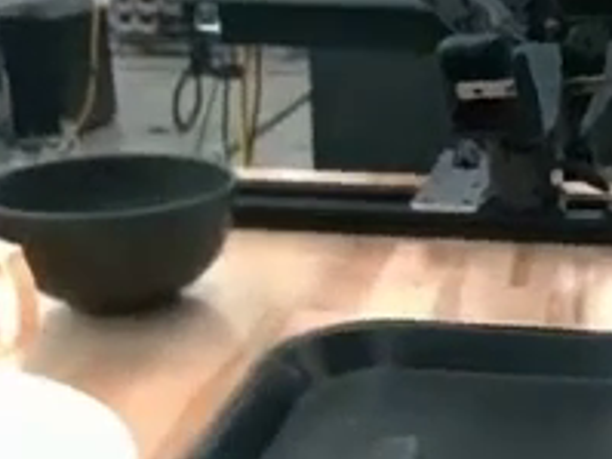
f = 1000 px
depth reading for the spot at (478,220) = 81 cm
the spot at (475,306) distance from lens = 67 cm
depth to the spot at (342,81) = 232 cm
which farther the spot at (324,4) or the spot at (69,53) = The spot at (69,53)
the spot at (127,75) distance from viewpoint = 500 cm
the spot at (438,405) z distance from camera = 54 cm
